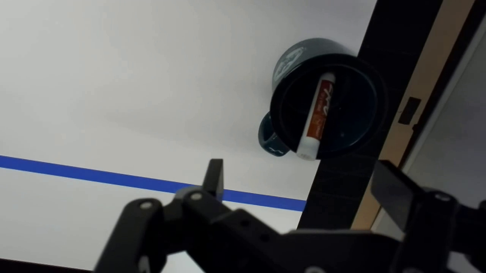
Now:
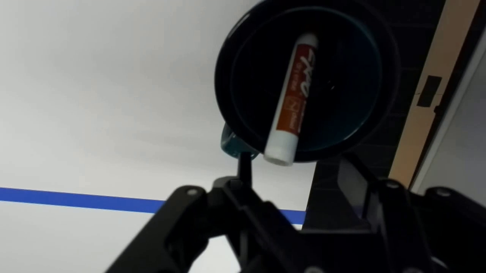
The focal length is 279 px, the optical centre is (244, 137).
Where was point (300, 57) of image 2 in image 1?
[324, 89]
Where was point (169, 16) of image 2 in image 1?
[227, 49]
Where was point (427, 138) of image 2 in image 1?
[405, 151]
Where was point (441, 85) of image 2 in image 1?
[420, 106]
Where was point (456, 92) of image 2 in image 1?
[432, 113]
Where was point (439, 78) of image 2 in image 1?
[419, 100]
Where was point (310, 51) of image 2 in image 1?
[330, 85]
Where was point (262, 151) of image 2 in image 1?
[295, 150]
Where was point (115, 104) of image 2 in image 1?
[173, 107]
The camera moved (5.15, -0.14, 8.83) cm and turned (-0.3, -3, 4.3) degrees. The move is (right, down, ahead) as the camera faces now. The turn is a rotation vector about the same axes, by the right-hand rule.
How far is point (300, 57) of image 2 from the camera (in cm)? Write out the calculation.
In image 1: (324, 89)
Lens distortion: small
With the camera's turn undone = (324, 89) rotated by (0.3, 3, -4.3) degrees = (336, 80)
Parallax in x = 336 − 300 = 36 px
Pixels from centre = 336 − 244 = 92 px
Depth = (focal length × move right − pixels from centre × move ahead) ÷ parallax = (279 × 5.15 − 92 × 8.83) ÷ 36 = (1436.85 − 812.36) ÷ 36 = 624.49 ÷ 36 = 17.3 cm
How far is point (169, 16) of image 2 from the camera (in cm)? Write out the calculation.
In image 1: (227, 49)
Lens distortion: small
With the camera's turn undone = (227, 49) rotated by (0.3, 3, -4.3) degrees = (235, 49)
Parallax in x = 235 − 169 = 66 px
Pixels from centre = 235 − 244 = -9 px
Depth = (focal length × move right − pixels from centre × move ahead) ÷ parallax = (279 × 5.15 − (-9) × 8.83) ÷ 66 = (1436.85 − (-79.47)) ÷ 66 = 1516.32 ÷ 66 = 23.0 cm
